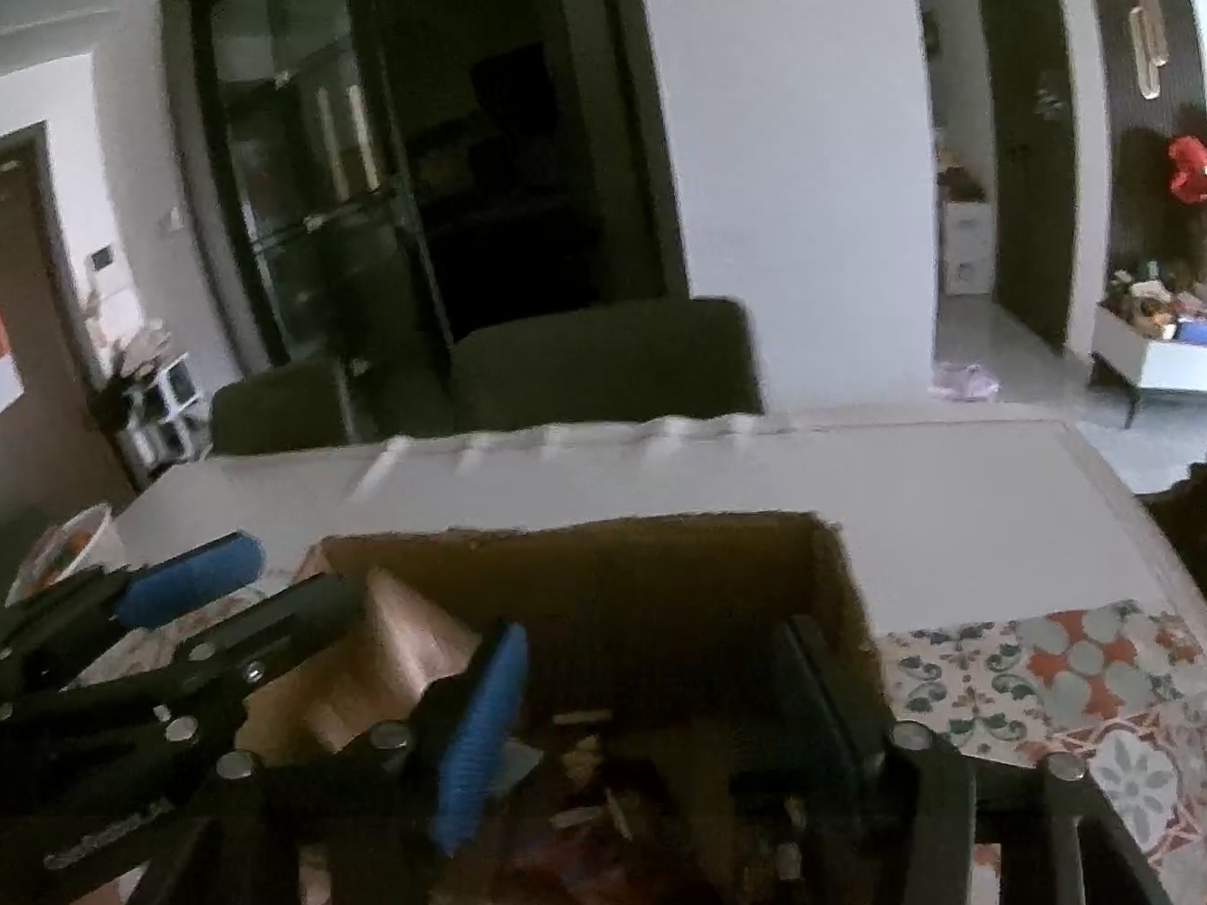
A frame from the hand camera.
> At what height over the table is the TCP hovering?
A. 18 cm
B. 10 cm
A
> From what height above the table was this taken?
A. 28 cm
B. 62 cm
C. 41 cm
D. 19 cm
A
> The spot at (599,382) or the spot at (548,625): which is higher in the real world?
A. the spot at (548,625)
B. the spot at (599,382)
A
